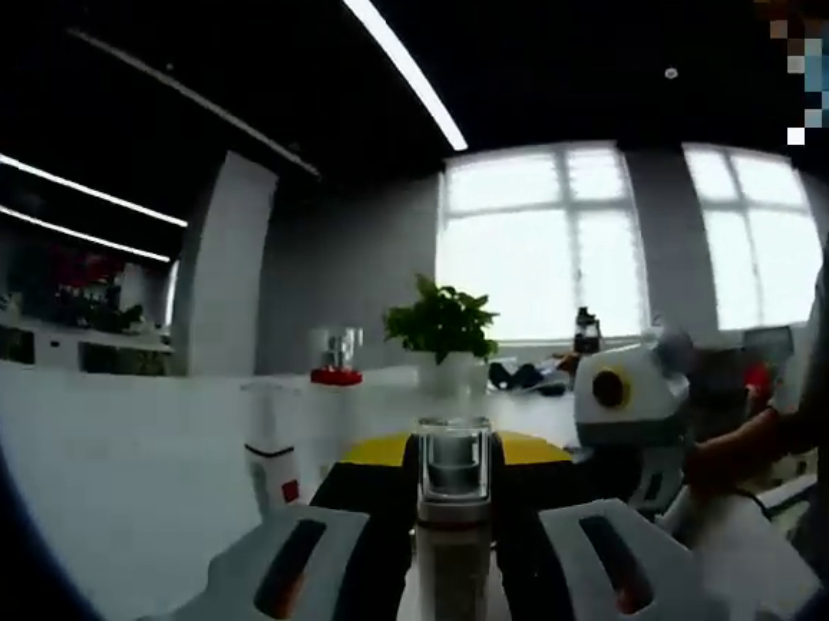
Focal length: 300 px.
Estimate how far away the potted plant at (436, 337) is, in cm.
101.0
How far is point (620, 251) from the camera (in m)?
2.125
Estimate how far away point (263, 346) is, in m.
3.191
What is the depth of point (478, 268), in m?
2.546
